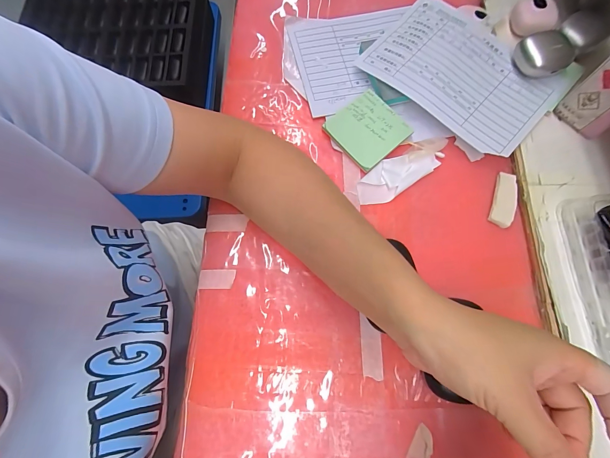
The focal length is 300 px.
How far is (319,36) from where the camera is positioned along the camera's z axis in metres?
0.405

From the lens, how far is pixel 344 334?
29.8cm

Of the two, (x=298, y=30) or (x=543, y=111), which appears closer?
(x=543, y=111)

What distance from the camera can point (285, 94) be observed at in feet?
1.243

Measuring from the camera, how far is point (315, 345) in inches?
11.57

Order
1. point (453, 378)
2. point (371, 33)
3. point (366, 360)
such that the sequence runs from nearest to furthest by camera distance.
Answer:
1. point (453, 378)
2. point (366, 360)
3. point (371, 33)

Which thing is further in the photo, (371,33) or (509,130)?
(371,33)

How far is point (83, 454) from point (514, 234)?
1.334 feet

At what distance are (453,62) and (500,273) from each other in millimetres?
252

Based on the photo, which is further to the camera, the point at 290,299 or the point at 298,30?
the point at 298,30

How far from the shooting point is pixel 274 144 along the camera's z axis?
27.1cm

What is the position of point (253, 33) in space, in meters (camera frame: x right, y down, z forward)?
(-0.071, -0.266, 0.414)

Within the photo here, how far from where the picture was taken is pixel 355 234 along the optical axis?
0.748 feet

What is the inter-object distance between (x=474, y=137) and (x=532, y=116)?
0.241ft

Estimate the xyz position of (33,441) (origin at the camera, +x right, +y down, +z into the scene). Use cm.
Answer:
(-15.2, 11.9, 16.9)

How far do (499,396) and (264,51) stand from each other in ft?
1.414

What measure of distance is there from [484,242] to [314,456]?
0.880ft

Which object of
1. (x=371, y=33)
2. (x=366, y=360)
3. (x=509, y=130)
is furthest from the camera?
(x=371, y=33)

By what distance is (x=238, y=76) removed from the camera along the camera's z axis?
389mm

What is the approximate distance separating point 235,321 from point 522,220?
0.322 meters

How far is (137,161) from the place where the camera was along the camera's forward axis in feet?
0.700

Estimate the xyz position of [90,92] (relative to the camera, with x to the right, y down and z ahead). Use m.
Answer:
(-0.128, -0.081, 0.181)

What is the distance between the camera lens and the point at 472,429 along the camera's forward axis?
0.272 meters
